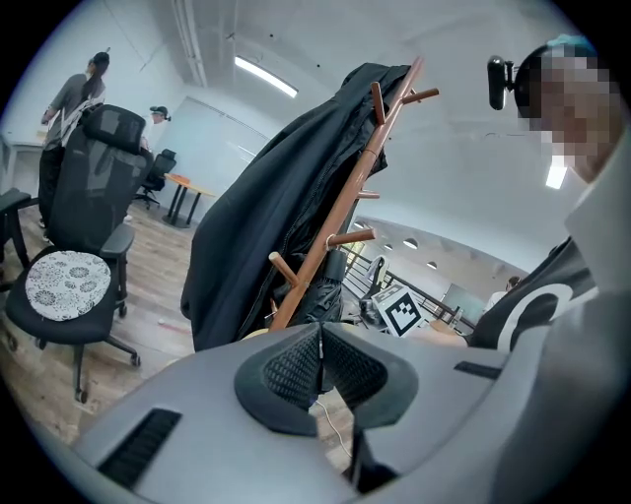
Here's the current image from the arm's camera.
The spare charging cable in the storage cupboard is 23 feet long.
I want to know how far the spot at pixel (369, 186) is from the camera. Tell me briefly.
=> The depth at the spot at pixel (369, 186) is 452.0 centimeters.
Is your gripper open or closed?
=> It looks mostly closed
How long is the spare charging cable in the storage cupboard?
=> The spare charging cable is 23 feet long.
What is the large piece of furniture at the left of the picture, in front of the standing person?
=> It is a black office chair with a patterned cushion on its seat.
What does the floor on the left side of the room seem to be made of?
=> Wood or wood-look planks
